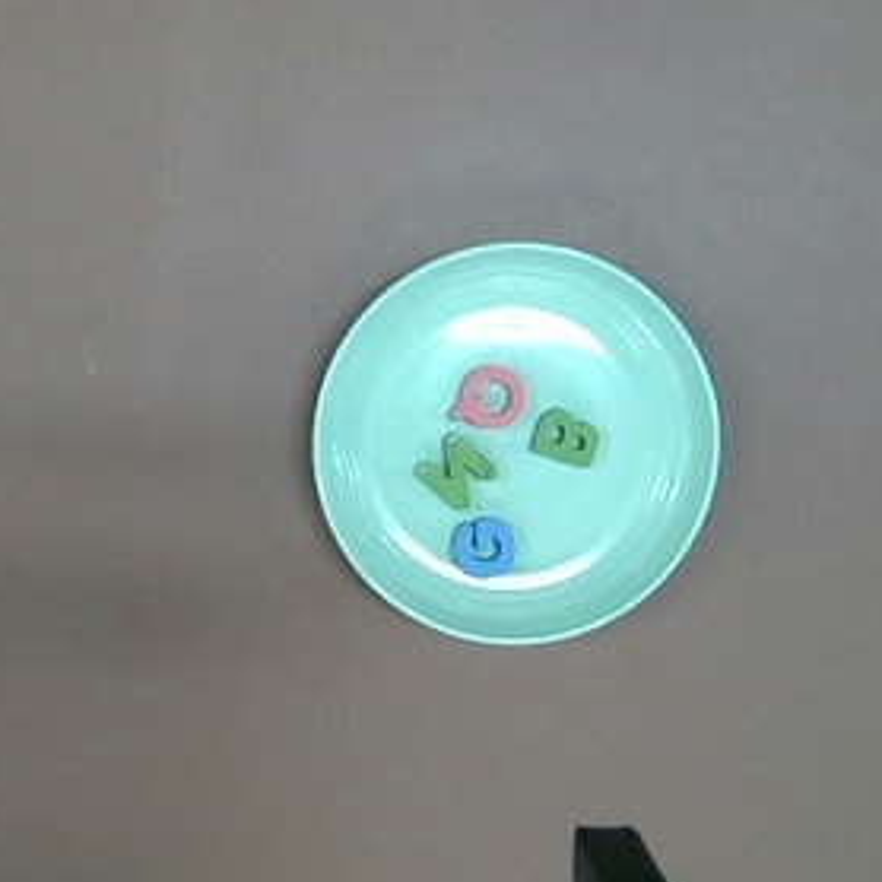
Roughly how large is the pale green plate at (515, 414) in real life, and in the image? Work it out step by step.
Physical span ≈ 19.6 cm
Edges: (315, 444), (718, 444)
Span in the image = 718 − 315 = 403 px
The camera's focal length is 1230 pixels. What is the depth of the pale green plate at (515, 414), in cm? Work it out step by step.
Distance = focal length × physical span / span in the image = 1230 × 19.6 / 403 = 59.8 cm
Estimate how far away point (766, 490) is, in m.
0.621
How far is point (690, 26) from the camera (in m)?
0.602
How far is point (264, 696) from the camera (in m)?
0.640
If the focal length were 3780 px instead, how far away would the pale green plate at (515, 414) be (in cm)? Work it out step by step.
Distance = focal length × physical span / span in the image = 3780 × 19.6 / 403 = 183.8 cm
